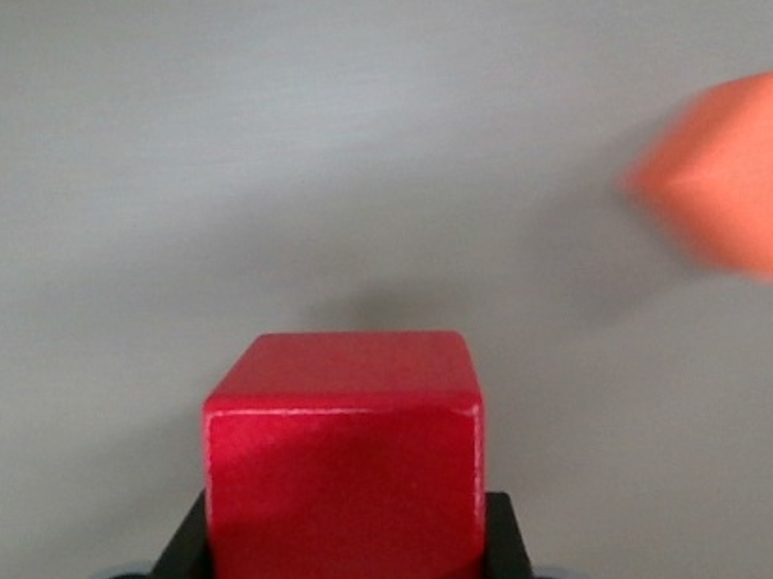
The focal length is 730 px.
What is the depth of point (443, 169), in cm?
26.4
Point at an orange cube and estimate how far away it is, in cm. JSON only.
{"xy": [772, 165], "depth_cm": 23.1}
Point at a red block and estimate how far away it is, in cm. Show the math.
Pixel: (342, 437)
Edges: (207, 492), (483, 492)
Apparent size = 483 - 207 = 276 px
Physical size: about 4.9 cm
Depth = focal length * physical size / apparent size = 730 * 4.9 / 276 = 13.0 cm
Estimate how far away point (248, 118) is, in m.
0.257
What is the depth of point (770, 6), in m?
0.268
